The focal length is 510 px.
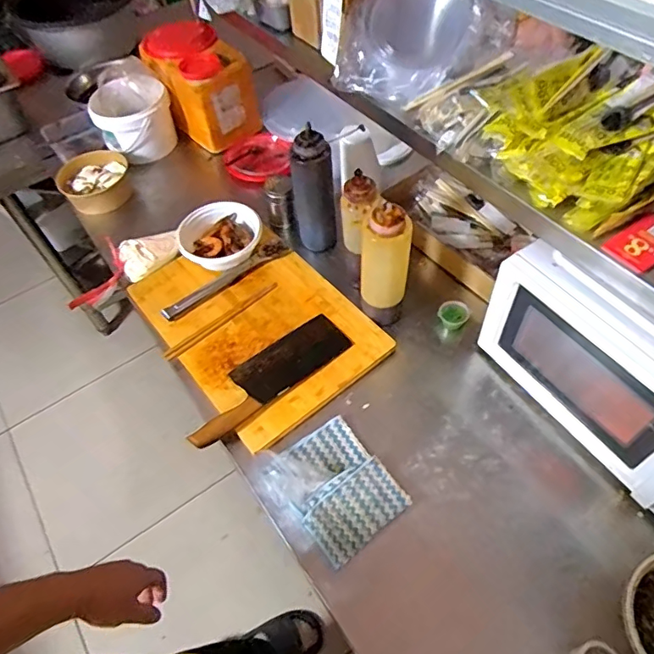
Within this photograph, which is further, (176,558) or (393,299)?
(176,558)

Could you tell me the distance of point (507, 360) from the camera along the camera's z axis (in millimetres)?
892

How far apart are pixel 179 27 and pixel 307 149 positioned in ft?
2.005

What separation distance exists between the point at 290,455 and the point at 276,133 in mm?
891

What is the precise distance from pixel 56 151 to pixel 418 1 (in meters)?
0.902

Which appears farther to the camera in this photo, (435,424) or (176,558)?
(176,558)

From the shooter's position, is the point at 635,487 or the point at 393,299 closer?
the point at 635,487

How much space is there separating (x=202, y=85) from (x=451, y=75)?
1.955ft

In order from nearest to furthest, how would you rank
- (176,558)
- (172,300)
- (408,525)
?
(408,525) → (172,300) → (176,558)

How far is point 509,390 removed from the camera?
0.906 m

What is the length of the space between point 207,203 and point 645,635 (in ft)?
3.261

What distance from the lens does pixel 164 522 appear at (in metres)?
1.571

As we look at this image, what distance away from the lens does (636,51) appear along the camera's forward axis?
1.655 ft

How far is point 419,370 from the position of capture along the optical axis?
3.045 feet

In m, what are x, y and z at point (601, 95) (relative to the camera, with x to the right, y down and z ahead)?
(0.381, -0.322, 0.715)

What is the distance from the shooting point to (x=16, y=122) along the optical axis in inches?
48.92

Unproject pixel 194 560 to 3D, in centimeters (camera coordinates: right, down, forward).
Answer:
(-39.0, 68.7, 151.4)

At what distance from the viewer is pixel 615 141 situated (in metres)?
0.664

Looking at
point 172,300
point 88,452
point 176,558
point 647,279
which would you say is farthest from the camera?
point 88,452

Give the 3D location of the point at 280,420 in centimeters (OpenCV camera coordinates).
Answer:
(-7.7, 15.7, 86.3)

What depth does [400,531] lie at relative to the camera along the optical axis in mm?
822

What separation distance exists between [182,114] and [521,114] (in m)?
0.878

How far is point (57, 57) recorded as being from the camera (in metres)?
1.440
